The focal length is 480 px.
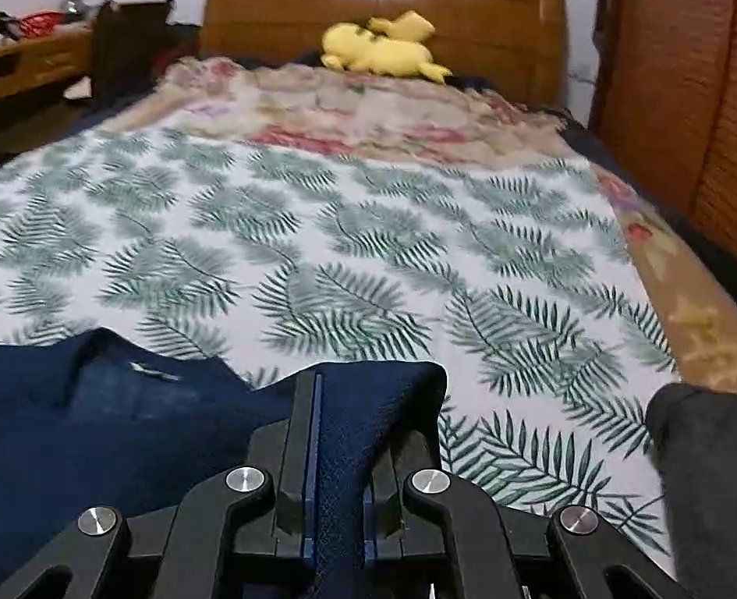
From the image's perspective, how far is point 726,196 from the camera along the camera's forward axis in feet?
2.543

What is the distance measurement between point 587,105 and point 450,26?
2.177ft

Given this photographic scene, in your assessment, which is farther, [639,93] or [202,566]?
[639,93]

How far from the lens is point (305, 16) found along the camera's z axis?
160.5 centimetres

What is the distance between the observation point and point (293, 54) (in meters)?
1.654

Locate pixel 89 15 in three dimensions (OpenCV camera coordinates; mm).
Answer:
(-1231, -1251, 1606)

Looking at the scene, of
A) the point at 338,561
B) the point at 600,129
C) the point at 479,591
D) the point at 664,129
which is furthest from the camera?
the point at 600,129

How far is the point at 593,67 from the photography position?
1666 mm

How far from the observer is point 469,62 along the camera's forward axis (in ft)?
5.384

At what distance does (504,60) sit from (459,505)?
188.6cm

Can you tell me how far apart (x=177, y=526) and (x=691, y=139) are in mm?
1224

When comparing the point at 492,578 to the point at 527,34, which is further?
the point at 527,34

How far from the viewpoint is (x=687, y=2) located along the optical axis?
84.3cm

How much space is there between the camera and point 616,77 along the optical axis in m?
1.324

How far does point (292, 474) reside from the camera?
0.088m

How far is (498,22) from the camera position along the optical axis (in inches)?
62.43

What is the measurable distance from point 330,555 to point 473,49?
187.5cm

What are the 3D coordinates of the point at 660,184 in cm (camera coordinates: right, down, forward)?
(76.0, -28.1, 105.8)

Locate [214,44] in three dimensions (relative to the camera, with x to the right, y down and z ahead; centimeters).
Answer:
(-59.8, -100.0, 164.6)

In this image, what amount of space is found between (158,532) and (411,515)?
46 millimetres

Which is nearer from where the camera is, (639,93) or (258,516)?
(258,516)

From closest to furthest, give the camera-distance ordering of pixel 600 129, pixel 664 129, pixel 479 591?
pixel 479 591
pixel 664 129
pixel 600 129
